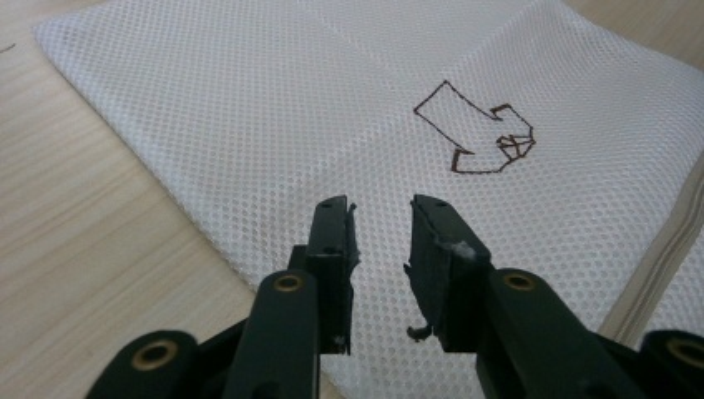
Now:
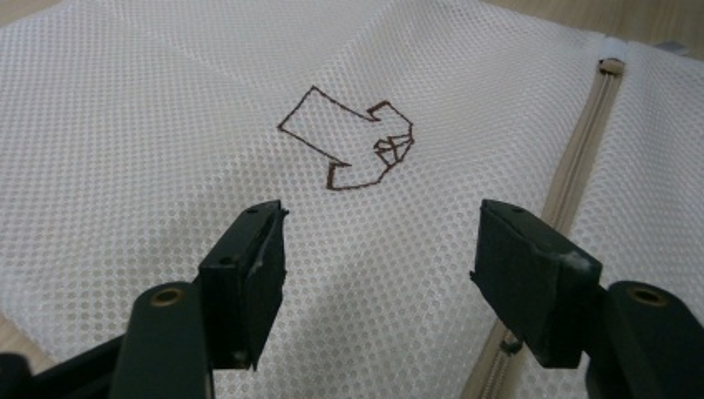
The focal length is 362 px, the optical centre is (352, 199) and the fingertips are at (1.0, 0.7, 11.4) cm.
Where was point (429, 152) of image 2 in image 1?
[550, 152]
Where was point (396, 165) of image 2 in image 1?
[517, 159]
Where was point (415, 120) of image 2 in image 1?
[535, 125]
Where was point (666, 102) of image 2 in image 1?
out of view
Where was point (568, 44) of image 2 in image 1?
[688, 80]
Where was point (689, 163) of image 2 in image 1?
out of view
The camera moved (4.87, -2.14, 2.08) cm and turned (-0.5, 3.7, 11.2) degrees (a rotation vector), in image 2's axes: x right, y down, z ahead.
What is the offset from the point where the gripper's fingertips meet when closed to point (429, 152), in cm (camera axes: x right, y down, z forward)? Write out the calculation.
Same point in image 1: (550, 152)
Lens distortion: small
Corrected for the turn = (550, 152) rotated by (0.5, -3.7, -11.2) degrees = (508, 116)
Parallax in x = 508 - 429 = 79 px
Pixels from centre = 508 - 352 = 156 px
Depth = (focal length × move right - pixels from centre × move ahead) / parallax = (362 × 4.87 - 156 × 2.08) / 79 = (1762.94 - 324.48) / 79 = 1438.46 / 79 = 18.2 cm
Right of the camera = (x - centre x) × depth / focal length = (429 - 352) × 18.2 / 362 = 3.9 cm
Down from the camera = (y - centre y) × depth / focal length = (152 - 199) × 18.2 / 362 = -2.4 cm
Offset = (right, down, depth) - fingertips = (3.9, -2.4, 18.2) - (1.0, 0.7, 11.4) = (2.9, -3.1, 6.8) cm
Would closing now pinch that exact spot? no
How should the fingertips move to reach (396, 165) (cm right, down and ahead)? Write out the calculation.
Same point in image 1: (517, 159)
Lens distortion: small
Corrected for the turn = (517, 159) rotated by (0.5, -3.7, -11.2) degrees = (479, 129)
Parallax in x = 479 - 396 = 83 px
Pixels from centre = 479 - 352 = 127 px
Depth = (focal length × move right - pixels from centre × move ahead) / parallax = (362 × 4.87 - 127 × 2.08) / 83 = (1762.94 - 264.16) / 83 = 1498.78 / 83 = 18.1 cm
Right of the camera = (x - centre x) × depth / focal length = (396 - 352) × 18.1 / 362 = 2.2 cm
Down from the camera = (y - centre y) × depth / focal length = (165 - 199) × 18.1 / 362 = -1.7 cm
Offset = (right, down, depth) - fingertips = (2.2, -1.7, 18.1) - (1.0, 0.7, 11.4) = (1.2, -2.4, 6.7) cm
Would closing now pinch that exact spot? no
